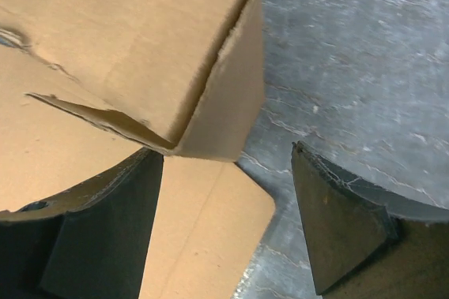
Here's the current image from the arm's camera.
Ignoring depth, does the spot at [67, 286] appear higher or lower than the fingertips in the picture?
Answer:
Lower
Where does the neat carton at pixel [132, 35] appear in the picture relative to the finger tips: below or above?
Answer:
Above
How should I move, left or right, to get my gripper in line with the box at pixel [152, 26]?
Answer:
Left
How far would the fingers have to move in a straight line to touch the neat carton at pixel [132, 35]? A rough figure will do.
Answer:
0.07 metres
